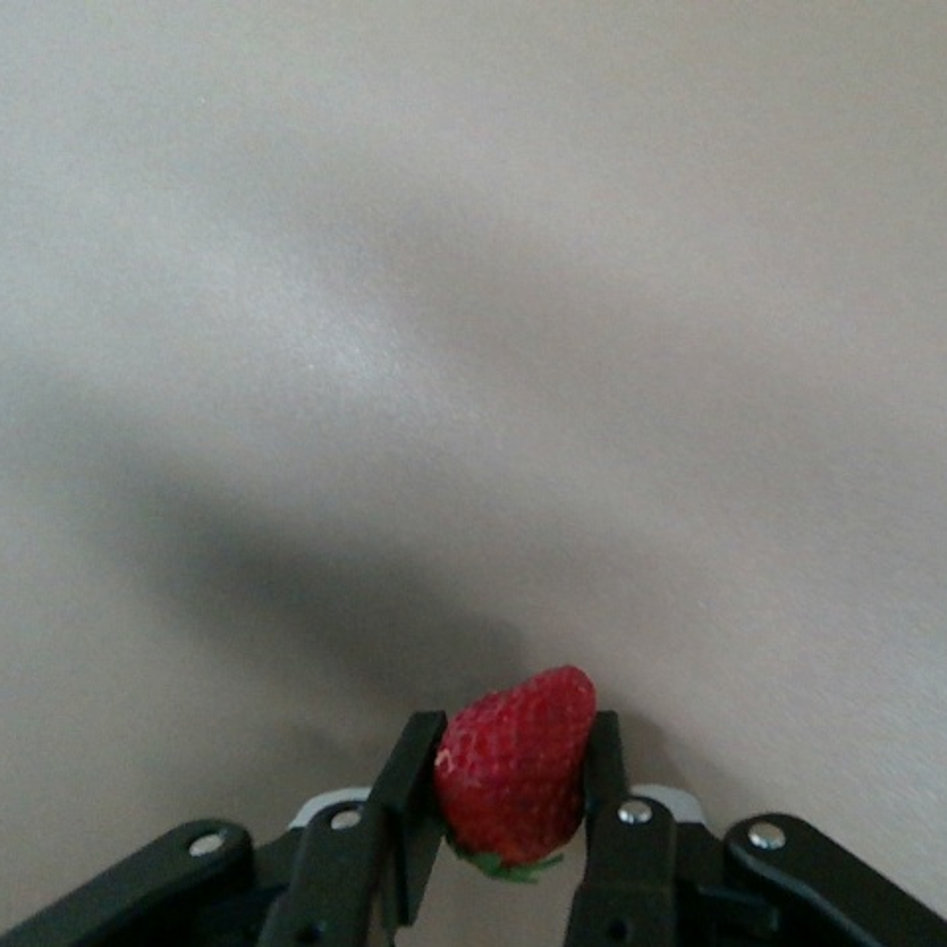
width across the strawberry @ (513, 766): 2.6 cm.
